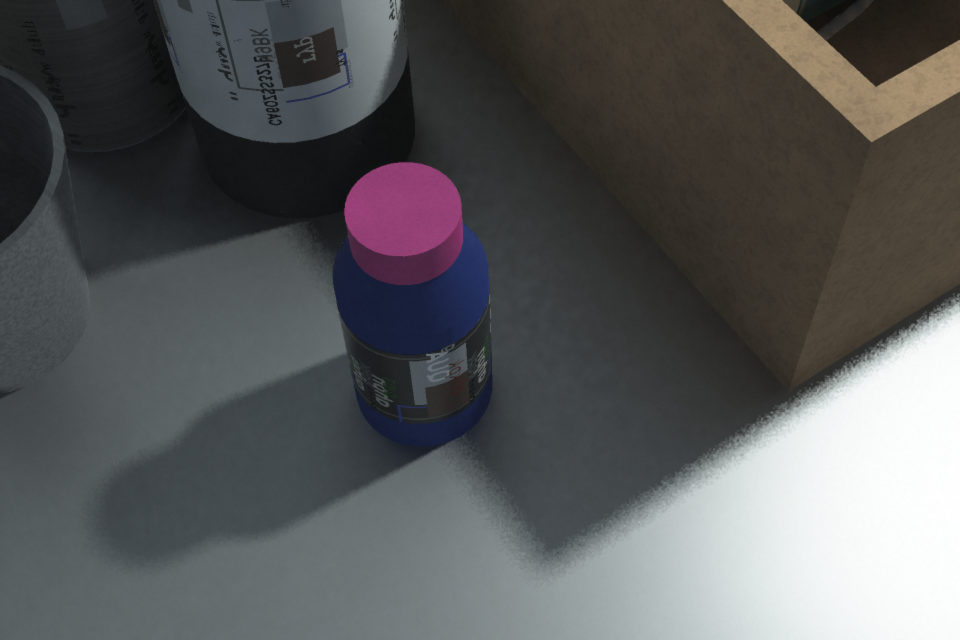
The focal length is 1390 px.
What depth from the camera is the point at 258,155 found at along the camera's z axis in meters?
0.442

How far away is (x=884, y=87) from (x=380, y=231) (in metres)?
0.129

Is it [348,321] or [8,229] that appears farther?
[8,229]

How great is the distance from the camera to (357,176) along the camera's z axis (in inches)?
18.08

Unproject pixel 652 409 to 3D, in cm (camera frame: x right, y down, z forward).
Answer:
(5.3, 2.8, 42.7)

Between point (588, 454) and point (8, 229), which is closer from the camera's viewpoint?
point (588, 454)

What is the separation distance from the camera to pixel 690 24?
37.2cm

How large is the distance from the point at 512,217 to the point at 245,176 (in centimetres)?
8.9

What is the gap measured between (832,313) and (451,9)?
0.197 meters

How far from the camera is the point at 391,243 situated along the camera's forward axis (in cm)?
34.9

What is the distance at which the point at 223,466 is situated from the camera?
420 millimetres

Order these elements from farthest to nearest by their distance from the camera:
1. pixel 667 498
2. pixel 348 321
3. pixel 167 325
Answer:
pixel 167 325, pixel 667 498, pixel 348 321

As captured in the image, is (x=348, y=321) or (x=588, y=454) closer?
(x=348, y=321)

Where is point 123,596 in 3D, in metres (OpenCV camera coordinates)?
(-0.102, 0.079, 0.398)

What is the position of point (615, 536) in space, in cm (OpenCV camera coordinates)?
(4.0, 6.3, 40.5)

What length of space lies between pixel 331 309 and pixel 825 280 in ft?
0.523

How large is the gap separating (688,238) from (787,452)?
2.89 inches

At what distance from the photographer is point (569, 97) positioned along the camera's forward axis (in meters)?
0.463

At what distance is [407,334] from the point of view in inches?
14.46

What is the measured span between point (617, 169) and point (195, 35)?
0.470ft

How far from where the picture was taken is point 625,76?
1.378 feet

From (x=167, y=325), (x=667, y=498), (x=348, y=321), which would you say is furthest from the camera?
(x=167, y=325)

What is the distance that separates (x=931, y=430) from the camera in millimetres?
420
